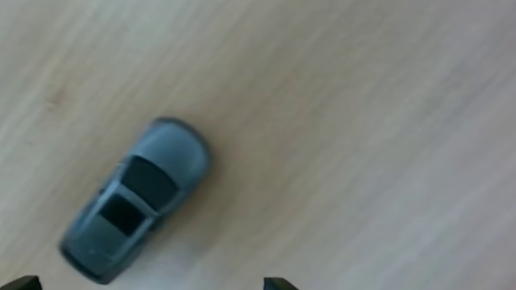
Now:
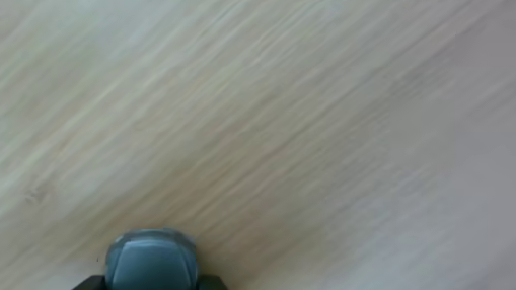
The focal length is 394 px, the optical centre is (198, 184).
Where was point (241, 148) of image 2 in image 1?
[209, 27]
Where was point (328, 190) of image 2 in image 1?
[288, 47]
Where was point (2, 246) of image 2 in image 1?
[36, 150]
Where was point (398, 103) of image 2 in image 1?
out of view
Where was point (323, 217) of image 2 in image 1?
[288, 71]
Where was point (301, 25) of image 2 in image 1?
out of view
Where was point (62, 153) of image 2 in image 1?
[68, 63]
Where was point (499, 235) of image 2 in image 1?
[442, 56]
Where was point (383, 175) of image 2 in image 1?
[331, 25]
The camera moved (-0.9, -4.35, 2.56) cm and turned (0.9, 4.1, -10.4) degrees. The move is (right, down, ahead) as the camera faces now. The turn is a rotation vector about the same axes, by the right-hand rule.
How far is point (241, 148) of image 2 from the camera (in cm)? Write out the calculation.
Same point in image 1: (209, 27)
Lens distortion: small
Without the rotation = (209, 27) rotated by (-0.9, -4.1, 10.4) degrees = (208, 36)
Shift in y = 36 - 148 = -112 px
Pixels from centre = 36 - 184 = -148 px
Depth = (focal length * move down - pixels from centre * move ahead) / shift = (394 * (-4.35) - (-148) * 2.56) / (-112) = (-1713.9 - (-378.88)) / (-112) = -1335.02 / (-112) = 11.9 cm
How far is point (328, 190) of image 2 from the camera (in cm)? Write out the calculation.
Same point in image 1: (288, 47)
Lens distortion: small
Without the rotation = (288, 47) rotated by (-0.9, -4.1, 10.4) degrees = (281, 72)
Shift in y = 72 - 190 = -118 px
Pixels from centre = 72 - 184 = -112 px
Depth = (focal length * move down - pixels from centre * move ahead) / shift = (394 * (-4.35) - (-112) * 2.56) / (-118) = (-1713.9 - (-286.72)) / (-118) = -1427.18 / (-118) = 12.1 cm
